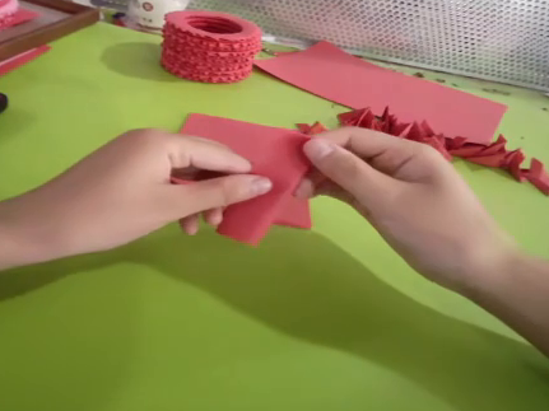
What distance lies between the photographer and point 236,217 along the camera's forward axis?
207 millimetres

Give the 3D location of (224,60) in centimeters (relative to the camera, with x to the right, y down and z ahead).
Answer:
(-5.3, -20.1, 39.0)

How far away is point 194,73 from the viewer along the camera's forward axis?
40.0 centimetres

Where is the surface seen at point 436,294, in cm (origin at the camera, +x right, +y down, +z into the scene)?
(8.8, 6.1, 25.2)

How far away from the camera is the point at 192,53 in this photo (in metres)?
0.375

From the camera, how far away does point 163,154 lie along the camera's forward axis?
172 millimetres

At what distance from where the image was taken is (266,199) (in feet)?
0.669

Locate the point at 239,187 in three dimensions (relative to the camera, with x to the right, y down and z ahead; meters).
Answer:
(-0.016, -0.012, 0.190)

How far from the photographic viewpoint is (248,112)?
379 millimetres

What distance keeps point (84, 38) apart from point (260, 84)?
230 millimetres

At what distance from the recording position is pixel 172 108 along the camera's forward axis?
0.351 metres

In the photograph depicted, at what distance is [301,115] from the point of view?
1.314 ft

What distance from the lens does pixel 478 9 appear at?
3.515ft
